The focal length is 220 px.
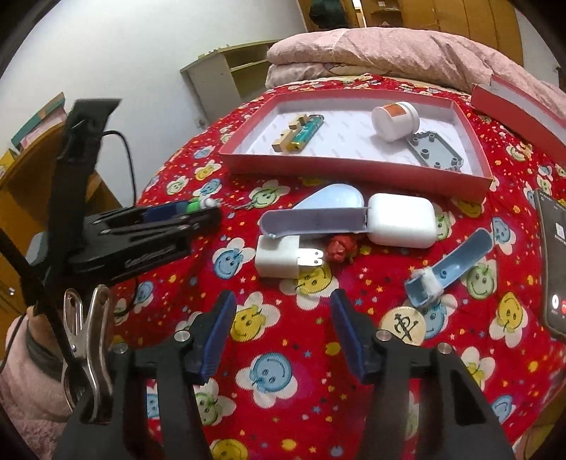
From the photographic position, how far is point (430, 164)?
0.170m

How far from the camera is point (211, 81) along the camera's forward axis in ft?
3.674

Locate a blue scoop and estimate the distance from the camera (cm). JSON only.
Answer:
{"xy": [449, 269], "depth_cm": 11.4}

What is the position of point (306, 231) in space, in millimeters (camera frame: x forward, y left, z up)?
(151, -16, 4)

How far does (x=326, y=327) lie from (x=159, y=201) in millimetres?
273

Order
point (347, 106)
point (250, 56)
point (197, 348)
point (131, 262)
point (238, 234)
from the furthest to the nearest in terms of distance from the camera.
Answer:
point (250, 56)
point (347, 106)
point (238, 234)
point (131, 262)
point (197, 348)

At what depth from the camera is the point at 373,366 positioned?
6.3 cm

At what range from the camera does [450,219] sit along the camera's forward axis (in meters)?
0.141

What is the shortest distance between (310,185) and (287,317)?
12.3 cm

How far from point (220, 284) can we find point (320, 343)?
9.3 cm

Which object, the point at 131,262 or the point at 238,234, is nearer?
the point at 131,262

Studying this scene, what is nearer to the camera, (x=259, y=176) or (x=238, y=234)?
(x=238, y=234)

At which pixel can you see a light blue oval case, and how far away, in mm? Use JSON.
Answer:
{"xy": [333, 198], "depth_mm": 168}

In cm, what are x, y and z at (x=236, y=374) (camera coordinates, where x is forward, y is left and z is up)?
(12.5, 3.2, -9.3)

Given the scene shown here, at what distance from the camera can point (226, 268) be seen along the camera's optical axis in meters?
0.180

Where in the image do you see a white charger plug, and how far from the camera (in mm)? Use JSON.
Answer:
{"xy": [279, 255], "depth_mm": 142}

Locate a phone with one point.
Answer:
(555, 262)

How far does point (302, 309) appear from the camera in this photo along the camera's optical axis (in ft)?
0.464

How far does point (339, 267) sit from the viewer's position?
5.92 inches

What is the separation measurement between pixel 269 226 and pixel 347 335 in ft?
0.280

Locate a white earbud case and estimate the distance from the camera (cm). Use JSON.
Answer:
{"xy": [402, 219], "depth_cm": 13.6}

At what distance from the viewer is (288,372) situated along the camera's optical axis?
11.9cm

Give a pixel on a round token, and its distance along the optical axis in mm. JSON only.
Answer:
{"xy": [403, 324], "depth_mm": 107}
